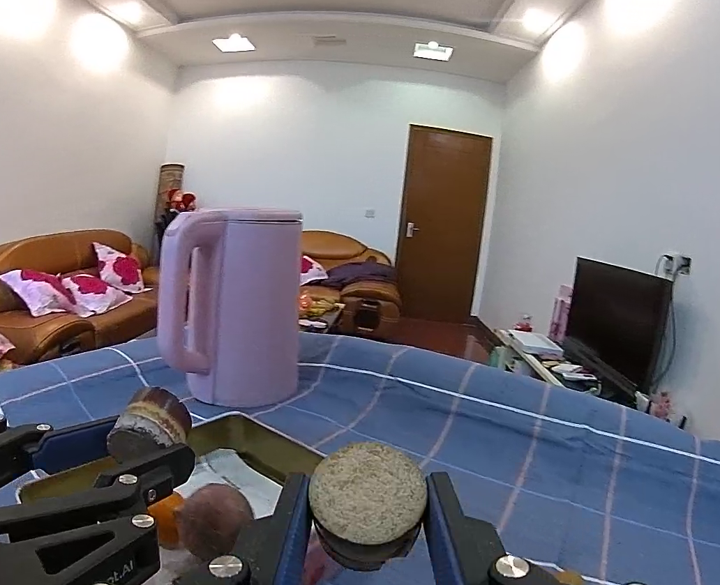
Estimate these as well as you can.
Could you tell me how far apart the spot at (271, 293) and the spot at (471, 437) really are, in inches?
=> 10.0 inches
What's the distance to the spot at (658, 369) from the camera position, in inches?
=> 55.7 inches
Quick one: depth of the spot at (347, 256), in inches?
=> 157.7 inches
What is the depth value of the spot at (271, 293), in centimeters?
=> 44.9 centimeters
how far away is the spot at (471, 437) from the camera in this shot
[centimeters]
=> 39.6 centimeters
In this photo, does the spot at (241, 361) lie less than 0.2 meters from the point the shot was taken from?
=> No
